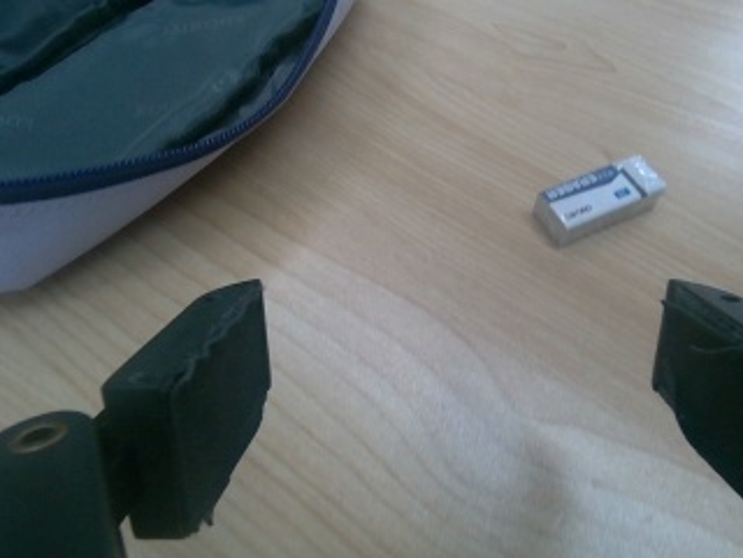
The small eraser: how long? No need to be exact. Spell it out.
two inches
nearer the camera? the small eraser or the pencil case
the small eraser
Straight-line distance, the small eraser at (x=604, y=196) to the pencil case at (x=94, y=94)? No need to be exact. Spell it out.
eight inches
